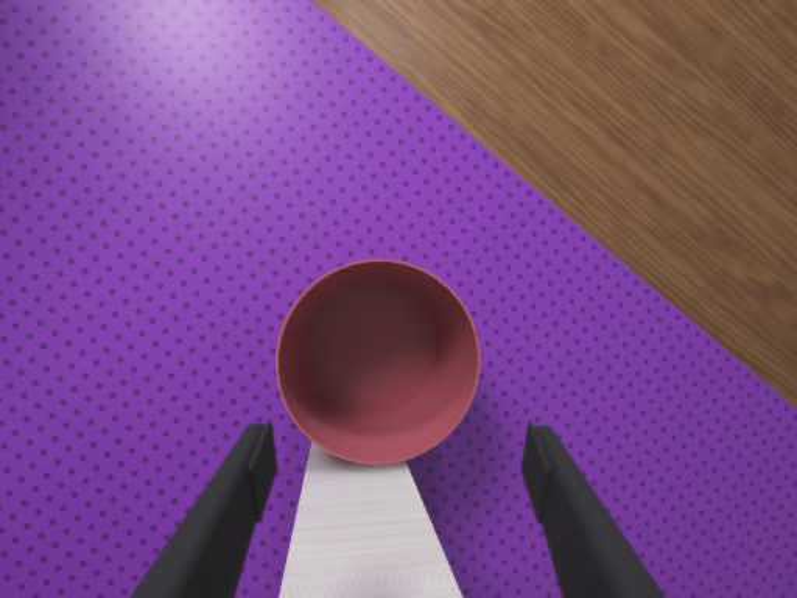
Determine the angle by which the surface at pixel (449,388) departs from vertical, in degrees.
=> 5°.
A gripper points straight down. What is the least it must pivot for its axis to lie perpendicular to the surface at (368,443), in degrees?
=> 86°.
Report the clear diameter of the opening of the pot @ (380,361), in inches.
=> 4.3 inches.
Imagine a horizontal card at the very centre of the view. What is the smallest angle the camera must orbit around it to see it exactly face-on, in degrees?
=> 7°.
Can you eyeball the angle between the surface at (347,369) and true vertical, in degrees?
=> 90°.
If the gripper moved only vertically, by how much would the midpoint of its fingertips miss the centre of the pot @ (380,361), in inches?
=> 0.3 inches.
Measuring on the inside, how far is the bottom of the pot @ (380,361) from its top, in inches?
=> 3.2 inches.
